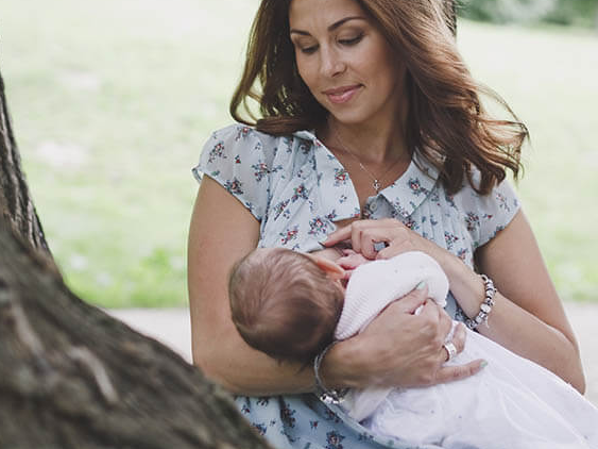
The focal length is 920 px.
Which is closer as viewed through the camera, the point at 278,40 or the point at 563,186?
the point at 278,40

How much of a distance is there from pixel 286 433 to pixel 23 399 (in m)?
1.23

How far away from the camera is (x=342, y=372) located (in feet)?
6.88

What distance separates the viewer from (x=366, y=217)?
258 centimetres

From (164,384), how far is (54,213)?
335 inches

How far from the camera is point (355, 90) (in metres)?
2.59

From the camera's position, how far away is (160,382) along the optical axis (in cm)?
133

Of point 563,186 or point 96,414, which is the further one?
point 563,186

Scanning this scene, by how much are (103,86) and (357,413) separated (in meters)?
11.3

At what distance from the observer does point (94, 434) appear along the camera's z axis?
46.0 inches

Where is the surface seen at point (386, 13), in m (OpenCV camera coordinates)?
(0.24, -0.58, 2.53)

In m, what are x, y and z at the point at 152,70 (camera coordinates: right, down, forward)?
(-2.15, -2.26, 13.73)

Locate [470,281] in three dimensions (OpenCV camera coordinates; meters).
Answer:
(0.45, 0.15, 2.41)

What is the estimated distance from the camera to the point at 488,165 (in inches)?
105

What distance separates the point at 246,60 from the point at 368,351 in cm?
119

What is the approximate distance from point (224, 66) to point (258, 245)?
12.1m

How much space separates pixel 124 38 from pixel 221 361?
13.1 metres

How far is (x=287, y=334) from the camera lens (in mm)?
2081

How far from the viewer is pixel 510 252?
265 centimetres

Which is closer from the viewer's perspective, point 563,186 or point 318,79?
point 318,79

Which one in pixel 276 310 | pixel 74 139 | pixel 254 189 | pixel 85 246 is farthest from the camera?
pixel 74 139

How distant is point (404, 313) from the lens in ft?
6.97

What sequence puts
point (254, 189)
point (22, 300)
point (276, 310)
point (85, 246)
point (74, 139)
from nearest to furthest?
point (22, 300) < point (276, 310) < point (254, 189) < point (85, 246) < point (74, 139)
